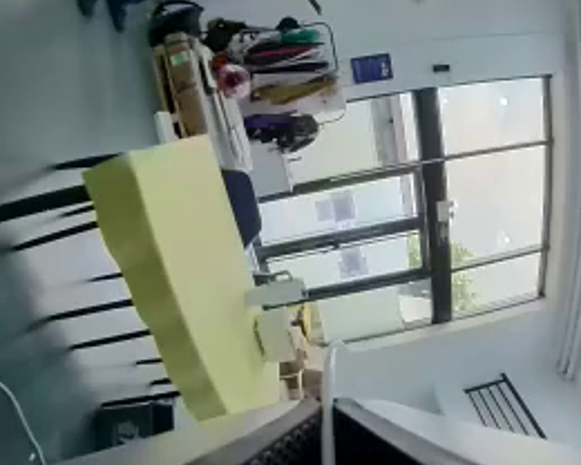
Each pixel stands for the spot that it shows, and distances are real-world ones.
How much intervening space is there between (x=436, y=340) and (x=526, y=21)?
4603 mm

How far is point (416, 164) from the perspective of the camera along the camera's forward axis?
4120 mm

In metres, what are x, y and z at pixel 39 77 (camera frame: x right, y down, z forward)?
(-1.125, -0.687, 1.261)

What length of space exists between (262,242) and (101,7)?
3288mm

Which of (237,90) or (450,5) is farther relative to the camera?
(450,5)

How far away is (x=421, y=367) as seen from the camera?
4.913 metres

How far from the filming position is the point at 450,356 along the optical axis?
4858mm

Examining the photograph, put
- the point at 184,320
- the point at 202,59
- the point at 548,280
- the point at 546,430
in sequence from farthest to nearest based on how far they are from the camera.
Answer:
1. the point at 548,280
2. the point at 546,430
3. the point at 202,59
4. the point at 184,320

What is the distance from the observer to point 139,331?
1.247 metres

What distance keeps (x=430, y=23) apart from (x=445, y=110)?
1098 millimetres

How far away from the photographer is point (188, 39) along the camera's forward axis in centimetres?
244.0

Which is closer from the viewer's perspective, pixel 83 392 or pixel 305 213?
pixel 83 392

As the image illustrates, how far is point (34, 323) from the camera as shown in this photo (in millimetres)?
1066

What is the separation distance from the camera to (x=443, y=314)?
488.6 cm

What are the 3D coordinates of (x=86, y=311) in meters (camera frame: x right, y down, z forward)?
(-0.766, 0.293, 1.159)

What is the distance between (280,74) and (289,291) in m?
2.486

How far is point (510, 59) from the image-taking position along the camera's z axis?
339.6 cm

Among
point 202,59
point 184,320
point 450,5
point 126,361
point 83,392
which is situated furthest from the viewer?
point 450,5

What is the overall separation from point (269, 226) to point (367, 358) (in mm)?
2479

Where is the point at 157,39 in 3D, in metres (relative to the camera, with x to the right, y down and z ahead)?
(-1.074, -1.533, 2.422)

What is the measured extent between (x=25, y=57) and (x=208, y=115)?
5.033ft

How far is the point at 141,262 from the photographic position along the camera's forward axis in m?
0.741

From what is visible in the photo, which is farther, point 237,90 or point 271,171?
point 271,171
